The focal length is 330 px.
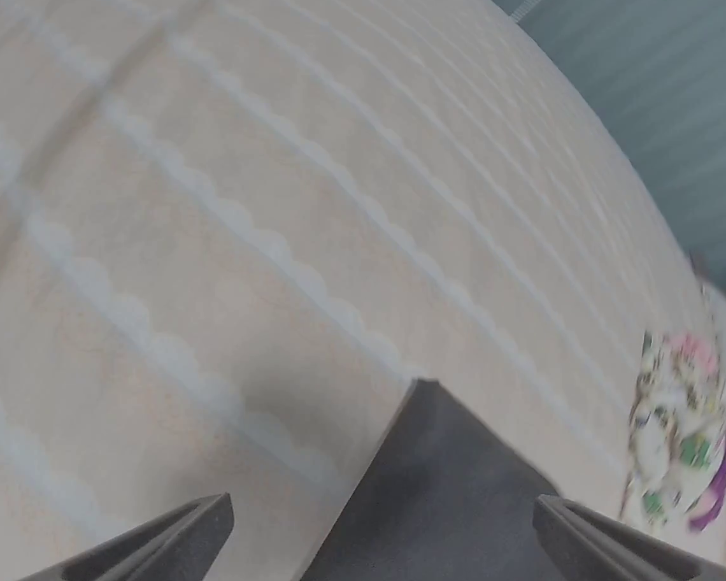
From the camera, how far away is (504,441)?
20.0 centimetres

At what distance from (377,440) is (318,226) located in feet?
0.421

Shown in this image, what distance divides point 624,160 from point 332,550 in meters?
1.212

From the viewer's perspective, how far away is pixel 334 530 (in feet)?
0.419

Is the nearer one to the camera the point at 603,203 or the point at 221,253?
the point at 221,253

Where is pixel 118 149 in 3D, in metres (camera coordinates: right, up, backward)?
(-0.138, 0.084, -0.160)

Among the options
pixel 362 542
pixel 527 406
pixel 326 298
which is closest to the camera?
pixel 362 542

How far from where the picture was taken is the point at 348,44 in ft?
0.981

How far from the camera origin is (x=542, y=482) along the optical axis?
19.1cm

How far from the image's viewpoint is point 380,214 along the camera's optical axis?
0.749ft

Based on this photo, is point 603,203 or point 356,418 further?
point 603,203

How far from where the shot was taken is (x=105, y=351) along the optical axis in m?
0.125

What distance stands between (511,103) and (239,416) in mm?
537

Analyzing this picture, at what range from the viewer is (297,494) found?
5.36 inches

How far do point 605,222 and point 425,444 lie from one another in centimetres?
52.5

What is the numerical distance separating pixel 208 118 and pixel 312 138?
0.070 metres

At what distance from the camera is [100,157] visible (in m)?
0.154

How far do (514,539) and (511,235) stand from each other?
0.836 feet

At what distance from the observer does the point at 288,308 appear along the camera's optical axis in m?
0.173

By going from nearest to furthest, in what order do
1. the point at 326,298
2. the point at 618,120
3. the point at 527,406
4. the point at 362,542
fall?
the point at 362,542 → the point at 326,298 → the point at 527,406 → the point at 618,120

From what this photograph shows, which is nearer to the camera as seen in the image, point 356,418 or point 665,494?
point 356,418

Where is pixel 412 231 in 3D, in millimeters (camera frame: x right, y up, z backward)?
(35, 43, -237)

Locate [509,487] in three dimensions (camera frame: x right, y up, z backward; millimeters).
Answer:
(93, -122, -174)
